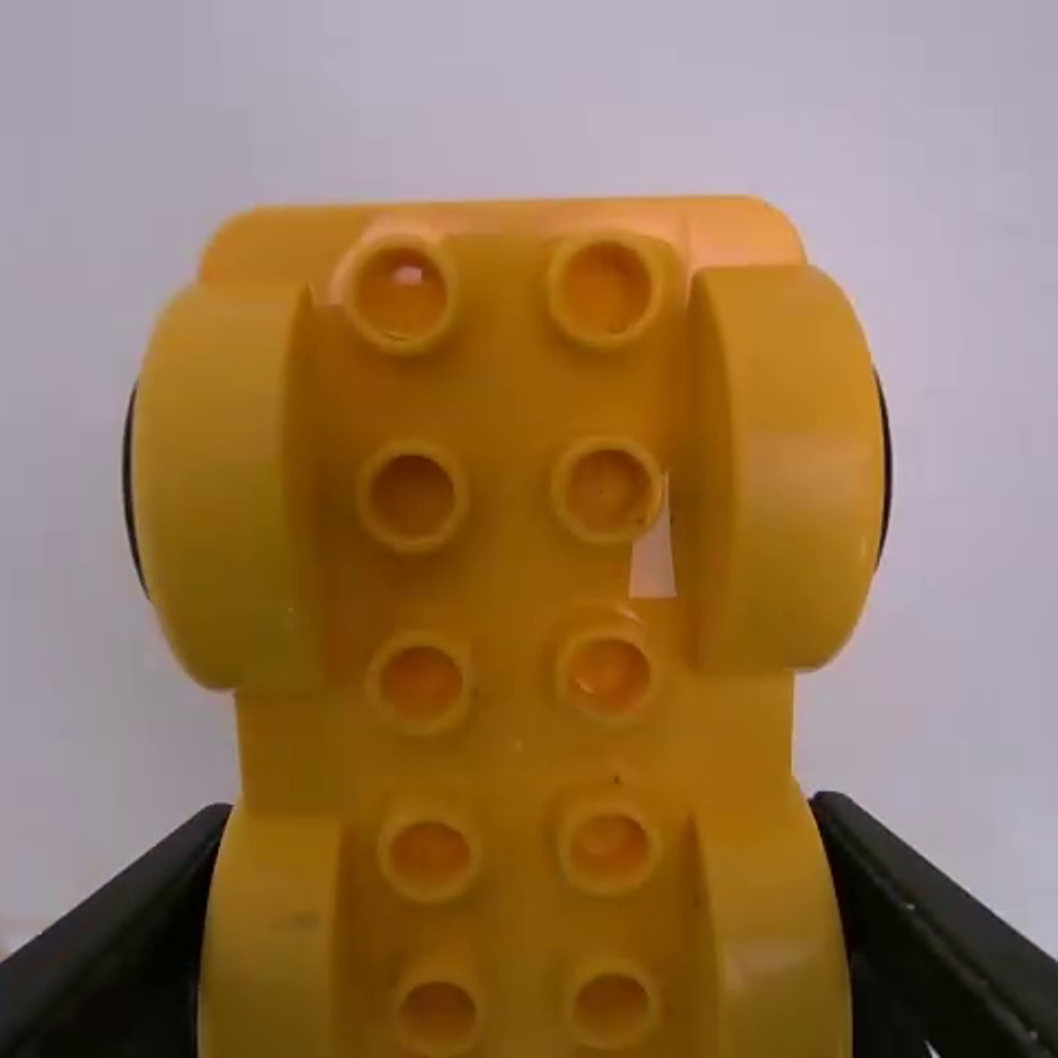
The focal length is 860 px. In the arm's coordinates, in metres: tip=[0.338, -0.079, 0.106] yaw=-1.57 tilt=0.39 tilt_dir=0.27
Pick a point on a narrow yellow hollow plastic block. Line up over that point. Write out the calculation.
Narrow yellow hollow plastic block: pixel (523, 836)
Spot straight below the gripper: (523, 849)
Error right in the image ≈ 0.002 m
Error up in the image ≈ 0.008 m
Image right, in the arm's axes = (cos(yaw), sin(yaw)) = (cos(-1.57), sin(-1.57)) = (0.001, -1.000)
Image up, in the arm's axes = (-sin(yaw), cos(yaw)) = (1.000, 0.001)
Move = error right × image right + error up × image up = 0.002 × (0.001, -1.000) + 0.008 × (1.000, 0.001) = (0.008, -0.002) m
New position = tip + move = (0.338, -0.079) + (0.008, -0.002) = (0.346, -0.081) m
Length of the move = √(0.008² + (-0.002)²) = 0.008 m
Lined up already (within 0.02 m)? 0.008 < 0.02, so yes
